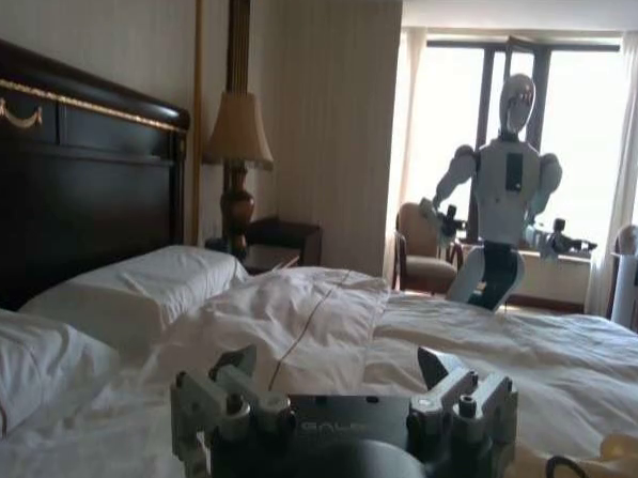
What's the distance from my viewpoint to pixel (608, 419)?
~30.6 inches
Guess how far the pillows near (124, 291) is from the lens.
~42.6 inches
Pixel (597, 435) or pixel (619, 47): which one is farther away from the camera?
pixel (619, 47)
